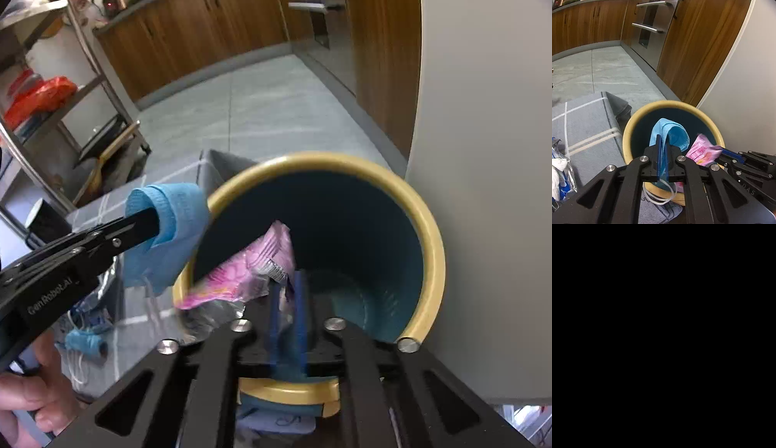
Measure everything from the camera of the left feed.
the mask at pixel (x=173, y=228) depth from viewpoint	12.6 centimetres.
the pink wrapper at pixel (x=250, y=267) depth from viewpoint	12.1 centimetres.
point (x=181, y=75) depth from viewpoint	132.6 centimetres.
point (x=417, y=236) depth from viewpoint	19.2 centimetres.
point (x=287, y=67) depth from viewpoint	117.1 centimetres.
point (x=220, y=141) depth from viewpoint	83.8 centimetres.
